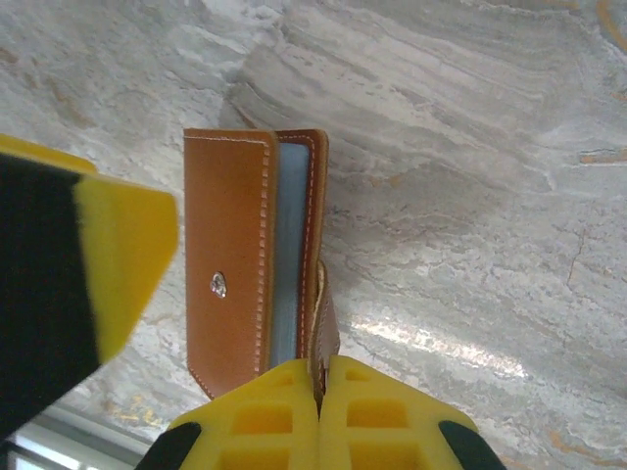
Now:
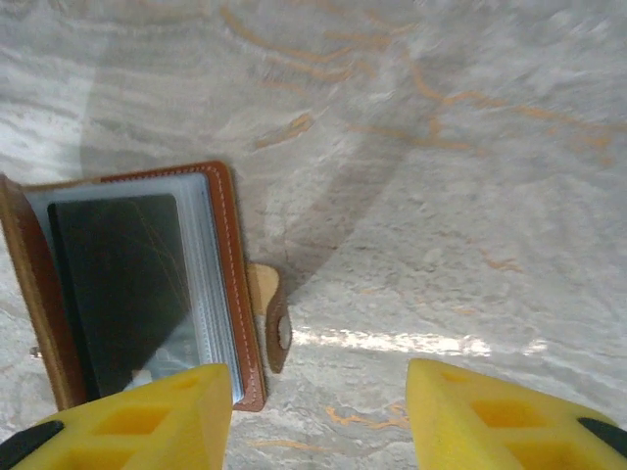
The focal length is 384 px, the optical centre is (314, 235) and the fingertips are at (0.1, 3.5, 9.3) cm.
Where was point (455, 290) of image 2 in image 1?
out of view
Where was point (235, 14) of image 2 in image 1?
[613, 14]
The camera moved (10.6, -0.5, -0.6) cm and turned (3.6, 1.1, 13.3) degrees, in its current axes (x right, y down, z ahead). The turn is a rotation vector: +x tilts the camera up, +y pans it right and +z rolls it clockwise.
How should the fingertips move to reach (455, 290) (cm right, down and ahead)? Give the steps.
In image 1: out of view, so can't triangulate
Depth ≈ 13.8 cm
Right of the camera = (x - centre x) · depth / focal length = (455 - 314) · 13.8 / 384 = 5.1 cm
Down from the camera = (y - centre y) · depth / focal length = (290 - 235) · 13.8 / 384 = 2.0 cm
Offset = (right, down, depth) - fingertips = (5.1, 2.0, 13.8) - (0.1, 3.5, 9.3) = (5.0, -1.5, 4.5) cm
Would the fingertips close on that exact spot? no
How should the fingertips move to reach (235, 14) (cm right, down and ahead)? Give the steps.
In image 1: (613, 14)
Lens distortion: small
Without the rotation = (613, 14) rotated by (-3.6, -1.1, -13.3) degrees = (538, -10)
Disparity in x = 538 - 235 = 303 px
Pixels from centre = 538 - 314 = 224 px
Depth = (focal length · move right - pixels from centre · move ahead) / disparity = (384 · 10.6 - 224 · (-0.6)) / 303 = (4070.4 - (-134.4)) / 303 = 4204.8 / 303 = 13.9 cm
Right of the camera = (x - centre x) · depth / focal length = (235 - 314) · 13.9 / 384 = -2.9 cm
Down from the camera = (y - centre y) · depth / focal length = (14 - 235) · 13.9 / 384 = -8.0 cm
Offset = (right, down, depth) - fingertips = (-2.9, -8.0, 13.9) - (0.1, 3.5, 9.3) = (-3.0, -11.5, 4.6) cm
Would the fingertips close on that exact spot? no
